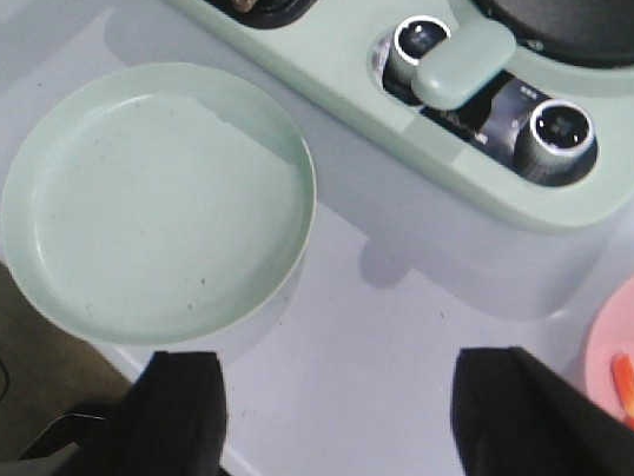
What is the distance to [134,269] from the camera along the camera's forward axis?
1.150 feet

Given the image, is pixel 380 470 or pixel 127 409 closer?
pixel 127 409

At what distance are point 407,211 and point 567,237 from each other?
0.323 ft

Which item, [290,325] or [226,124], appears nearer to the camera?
[290,325]

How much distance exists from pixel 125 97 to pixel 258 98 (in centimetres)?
9.0

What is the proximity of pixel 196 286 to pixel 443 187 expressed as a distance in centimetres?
16.5

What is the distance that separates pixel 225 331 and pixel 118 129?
0.496ft

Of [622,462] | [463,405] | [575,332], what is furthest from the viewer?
[575,332]

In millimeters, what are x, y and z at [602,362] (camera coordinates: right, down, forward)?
(155, 67, 316)

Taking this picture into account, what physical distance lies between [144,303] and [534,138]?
23.4 centimetres

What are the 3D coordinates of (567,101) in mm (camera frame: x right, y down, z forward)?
(126, -69, 293)

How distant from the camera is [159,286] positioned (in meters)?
0.347

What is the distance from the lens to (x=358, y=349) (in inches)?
13.28

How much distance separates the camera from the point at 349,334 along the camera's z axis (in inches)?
13.40

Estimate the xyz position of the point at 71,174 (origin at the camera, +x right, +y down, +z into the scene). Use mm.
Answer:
(-155, -40, 371)

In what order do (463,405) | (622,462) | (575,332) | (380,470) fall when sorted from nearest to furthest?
(622,462)
(463,405)
(380,470)
(575,332)

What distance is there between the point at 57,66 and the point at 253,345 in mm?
237

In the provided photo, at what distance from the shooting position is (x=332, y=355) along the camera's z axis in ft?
1.105

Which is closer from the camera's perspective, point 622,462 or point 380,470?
point 622,462

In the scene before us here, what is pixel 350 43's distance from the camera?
331 mm

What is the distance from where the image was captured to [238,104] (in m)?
0.376

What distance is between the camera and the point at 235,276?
34.7 cm

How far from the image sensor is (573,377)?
33.1 cm
